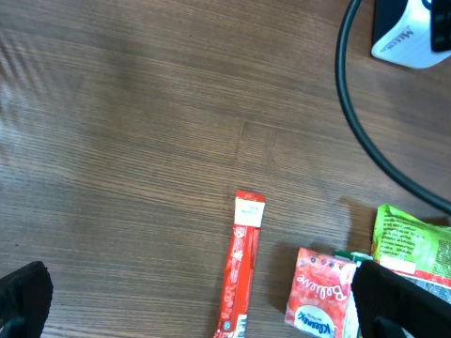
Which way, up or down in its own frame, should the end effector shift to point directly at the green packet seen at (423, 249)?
Down.

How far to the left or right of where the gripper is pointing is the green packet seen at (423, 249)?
Right by 232 mm.

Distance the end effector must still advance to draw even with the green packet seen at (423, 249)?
~179 mm.

